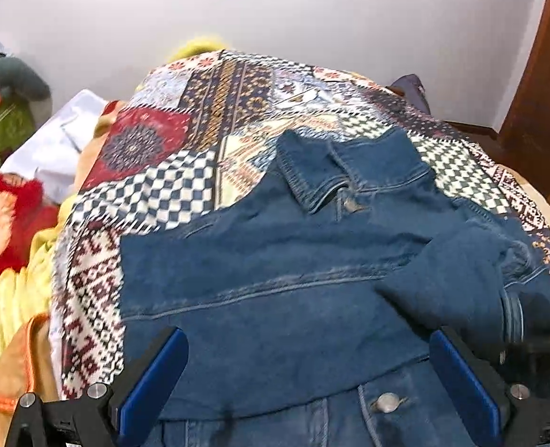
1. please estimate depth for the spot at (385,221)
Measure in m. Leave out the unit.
0.300
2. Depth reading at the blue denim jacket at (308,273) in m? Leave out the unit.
0.263
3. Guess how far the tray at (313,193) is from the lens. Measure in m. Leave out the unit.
Tray not visible
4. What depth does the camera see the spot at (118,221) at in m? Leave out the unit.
0.329
